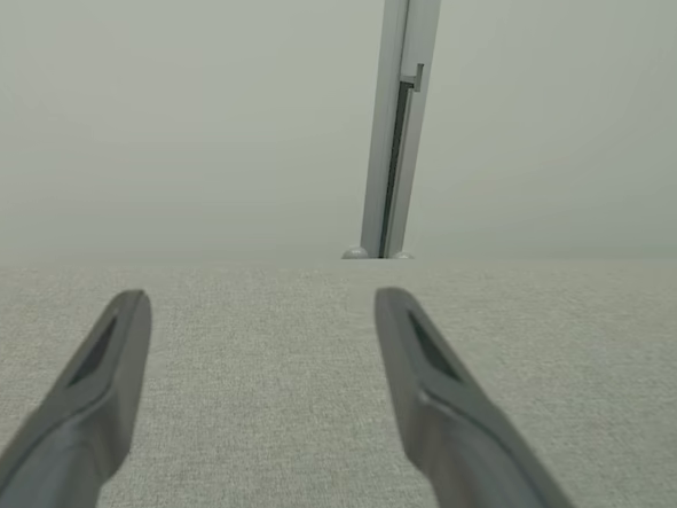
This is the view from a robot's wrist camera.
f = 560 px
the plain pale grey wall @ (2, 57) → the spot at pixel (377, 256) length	22.4 inches
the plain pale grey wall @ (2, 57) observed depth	25.6 inches
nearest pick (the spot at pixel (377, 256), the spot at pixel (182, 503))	the spot at pixel (182, 503)
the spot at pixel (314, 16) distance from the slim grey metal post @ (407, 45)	4.9 inches
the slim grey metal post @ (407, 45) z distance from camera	28.9 inches
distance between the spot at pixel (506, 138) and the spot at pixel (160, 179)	18.7 inches
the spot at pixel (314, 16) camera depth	27.7 inches
